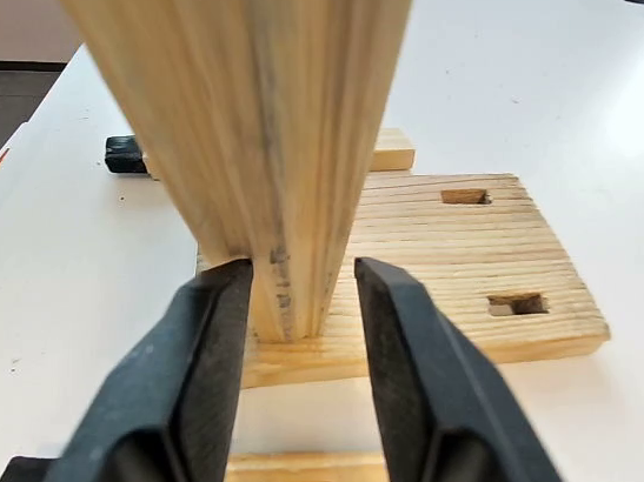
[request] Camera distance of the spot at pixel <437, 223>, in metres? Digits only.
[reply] 0.217
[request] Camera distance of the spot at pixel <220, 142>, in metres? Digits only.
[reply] 0.068
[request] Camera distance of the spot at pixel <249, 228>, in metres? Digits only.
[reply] 0.090
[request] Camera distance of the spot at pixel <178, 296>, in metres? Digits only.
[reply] 0.073
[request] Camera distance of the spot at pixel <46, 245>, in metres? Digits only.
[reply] 0.231
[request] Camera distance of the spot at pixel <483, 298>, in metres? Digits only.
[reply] 0.186
